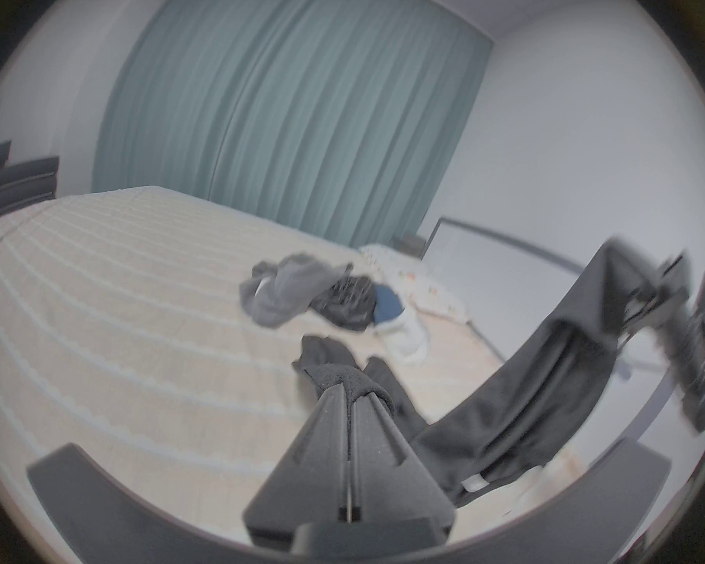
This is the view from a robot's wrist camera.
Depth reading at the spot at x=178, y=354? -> ~8.5 in
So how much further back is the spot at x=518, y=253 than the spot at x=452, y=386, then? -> ~11.1 in
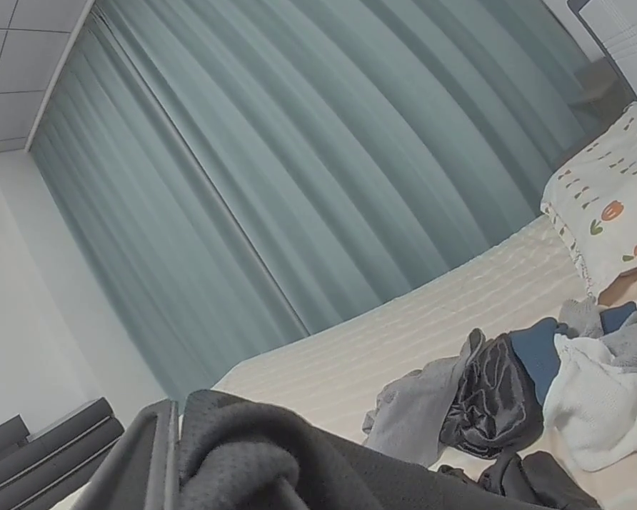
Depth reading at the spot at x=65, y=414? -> ~94.3 in
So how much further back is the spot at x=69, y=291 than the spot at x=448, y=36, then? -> ~45.8 in
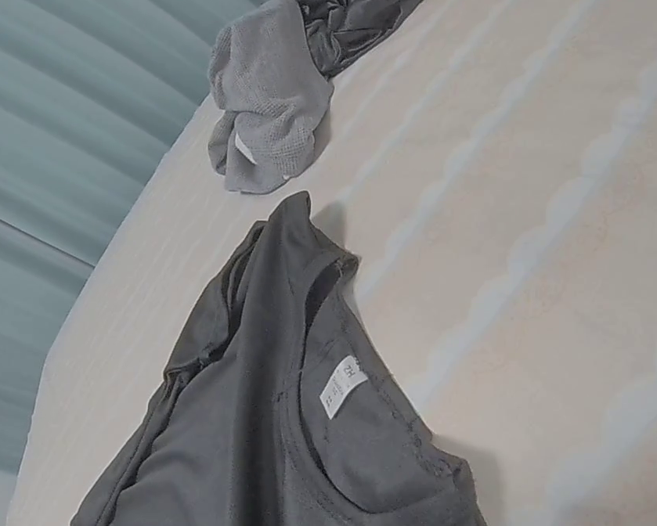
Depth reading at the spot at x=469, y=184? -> ~8.7 in
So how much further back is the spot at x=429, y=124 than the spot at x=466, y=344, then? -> ~4.2 in
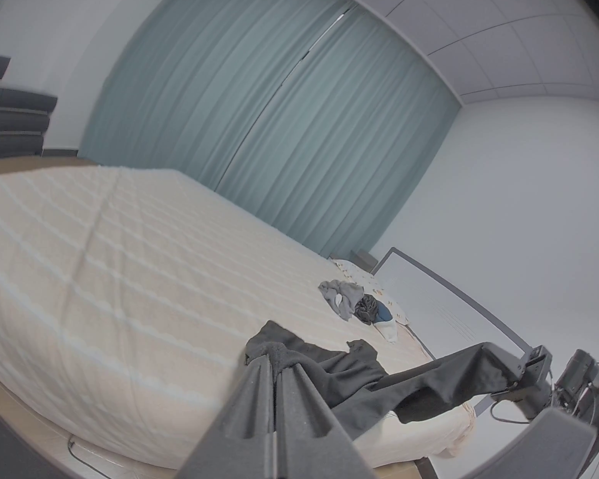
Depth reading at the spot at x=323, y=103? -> ~64.1 in
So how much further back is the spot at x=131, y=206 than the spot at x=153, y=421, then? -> ~12.7 in
